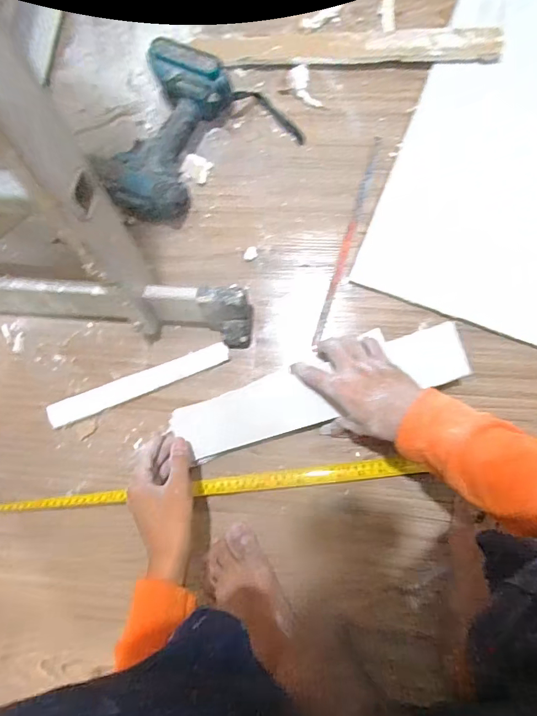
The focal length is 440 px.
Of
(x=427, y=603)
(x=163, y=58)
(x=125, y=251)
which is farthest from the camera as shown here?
(x=163, y=58)

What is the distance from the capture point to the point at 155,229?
2.028 feet

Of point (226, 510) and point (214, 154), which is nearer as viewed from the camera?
point (226, 510)

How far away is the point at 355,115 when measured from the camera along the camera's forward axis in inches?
24.03

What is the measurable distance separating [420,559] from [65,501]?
1.489 ft

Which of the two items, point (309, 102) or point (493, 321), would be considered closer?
point (493, 321)

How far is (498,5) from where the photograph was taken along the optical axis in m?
0.580

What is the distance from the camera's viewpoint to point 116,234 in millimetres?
450

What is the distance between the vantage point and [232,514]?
1.858 ft

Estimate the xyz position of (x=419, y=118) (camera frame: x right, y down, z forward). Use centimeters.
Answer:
(20.3, -32.2, 59.2)

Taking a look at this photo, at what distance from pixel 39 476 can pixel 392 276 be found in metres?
0.547

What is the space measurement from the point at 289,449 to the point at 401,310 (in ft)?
0.762

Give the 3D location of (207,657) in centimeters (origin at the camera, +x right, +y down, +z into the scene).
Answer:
(-4.1, 20.2, 29.6)

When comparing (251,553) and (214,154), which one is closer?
(251,553)

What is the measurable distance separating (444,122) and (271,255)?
0.957 ft

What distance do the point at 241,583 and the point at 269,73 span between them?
0.684 metres

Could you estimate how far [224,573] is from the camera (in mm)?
541

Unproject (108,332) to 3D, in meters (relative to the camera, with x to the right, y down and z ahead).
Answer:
(-0.223, -0.036, 0.610)

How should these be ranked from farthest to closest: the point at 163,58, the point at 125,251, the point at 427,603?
the point at 163,58, the point at 427,603, the point at 125,251

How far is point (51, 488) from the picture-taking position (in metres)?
0.596

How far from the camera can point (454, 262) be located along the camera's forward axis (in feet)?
1.862

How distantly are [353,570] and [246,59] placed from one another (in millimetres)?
709

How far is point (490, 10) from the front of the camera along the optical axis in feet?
1.910
